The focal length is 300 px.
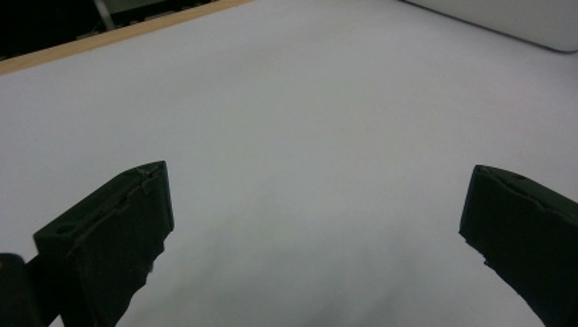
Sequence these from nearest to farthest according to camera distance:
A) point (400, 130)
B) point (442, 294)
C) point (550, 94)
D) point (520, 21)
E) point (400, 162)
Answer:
1. point (442, 294)
2. point (400, 162)
3. point (400, 130)
4. point (550, 94)
5. point (520, 21)

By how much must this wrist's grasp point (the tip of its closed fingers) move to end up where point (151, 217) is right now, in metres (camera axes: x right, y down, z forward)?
(-0.046, 0.007, -0.035)

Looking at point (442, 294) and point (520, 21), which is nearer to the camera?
point (442, 294)

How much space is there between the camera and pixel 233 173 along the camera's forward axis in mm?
207

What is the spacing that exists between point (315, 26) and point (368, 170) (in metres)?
0.242

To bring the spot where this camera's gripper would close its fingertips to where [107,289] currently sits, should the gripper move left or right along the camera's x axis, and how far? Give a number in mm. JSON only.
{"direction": "left", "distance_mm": 48}

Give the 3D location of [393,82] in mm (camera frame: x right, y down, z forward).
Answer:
(98, -77, 279)

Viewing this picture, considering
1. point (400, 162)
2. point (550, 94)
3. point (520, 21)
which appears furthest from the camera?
point (520, 21)

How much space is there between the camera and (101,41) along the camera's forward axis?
1.337 feet

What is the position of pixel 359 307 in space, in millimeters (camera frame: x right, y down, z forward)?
(35, 71, 145)

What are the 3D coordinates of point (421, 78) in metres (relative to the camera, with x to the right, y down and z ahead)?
(0.127, -0.082, 0.282)

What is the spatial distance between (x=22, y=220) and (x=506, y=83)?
1.300 feet

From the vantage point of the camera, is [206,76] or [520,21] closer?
[206,76]

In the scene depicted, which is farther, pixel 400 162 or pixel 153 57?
pixel 153 57

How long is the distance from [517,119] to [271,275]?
0.759ft

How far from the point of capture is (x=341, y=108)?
0.833ft

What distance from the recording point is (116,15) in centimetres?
147.7

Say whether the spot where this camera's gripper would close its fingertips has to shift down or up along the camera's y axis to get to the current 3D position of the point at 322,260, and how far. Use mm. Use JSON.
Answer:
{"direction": "down", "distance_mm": 46}

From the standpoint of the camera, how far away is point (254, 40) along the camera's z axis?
349 mm

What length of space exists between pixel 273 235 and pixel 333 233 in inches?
1.38

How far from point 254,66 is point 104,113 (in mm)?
147

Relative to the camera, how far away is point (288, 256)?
0.539 feet

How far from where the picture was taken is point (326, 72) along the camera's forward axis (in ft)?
0.962

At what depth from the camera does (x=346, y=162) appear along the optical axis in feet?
0.692

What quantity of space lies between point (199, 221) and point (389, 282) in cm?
11.3

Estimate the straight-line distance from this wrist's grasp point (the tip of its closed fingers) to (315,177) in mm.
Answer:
89

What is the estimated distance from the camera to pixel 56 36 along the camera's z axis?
1.369 m
